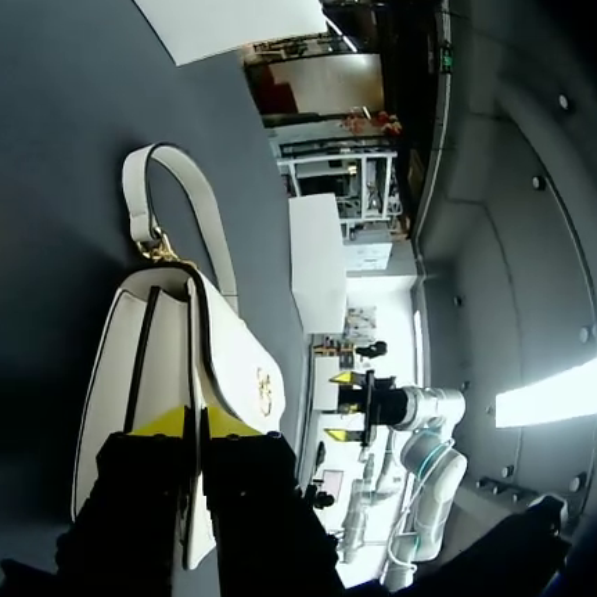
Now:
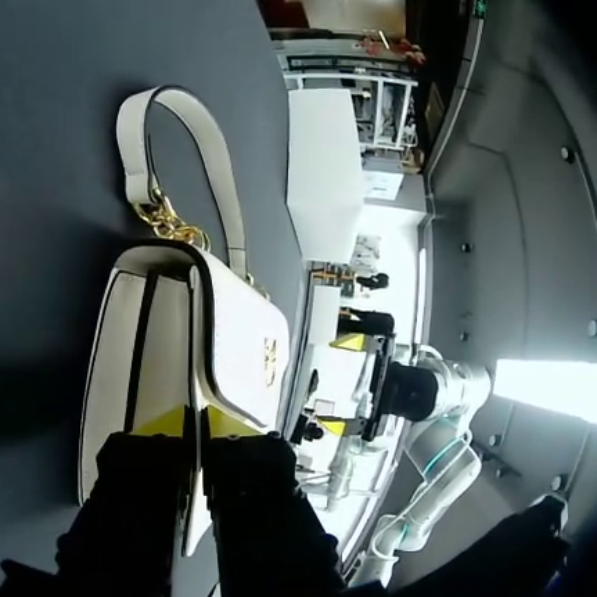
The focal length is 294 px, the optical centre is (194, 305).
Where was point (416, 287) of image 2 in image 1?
[414, 350]
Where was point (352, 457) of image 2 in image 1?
[364, 509]
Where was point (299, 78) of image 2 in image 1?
[291, 164]
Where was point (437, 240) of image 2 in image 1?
[429, 300]
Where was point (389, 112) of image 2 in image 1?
[374, 186]
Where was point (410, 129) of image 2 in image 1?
[394, 198]
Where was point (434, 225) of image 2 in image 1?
[425, 286]
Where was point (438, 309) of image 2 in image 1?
[436, 365]
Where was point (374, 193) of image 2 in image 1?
[366, 265]
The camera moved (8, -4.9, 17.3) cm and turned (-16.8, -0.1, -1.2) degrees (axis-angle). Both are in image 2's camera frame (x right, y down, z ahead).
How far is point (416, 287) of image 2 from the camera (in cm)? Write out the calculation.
In image 1: (414, 350)
Lens distortion: too large to triangulate
Estimated depth: about 410.3 cm
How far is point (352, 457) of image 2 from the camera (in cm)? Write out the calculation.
In image 1: (364, 509)
Lens distortion: too large to triangulate
Estimated depth: about 148.6 cm
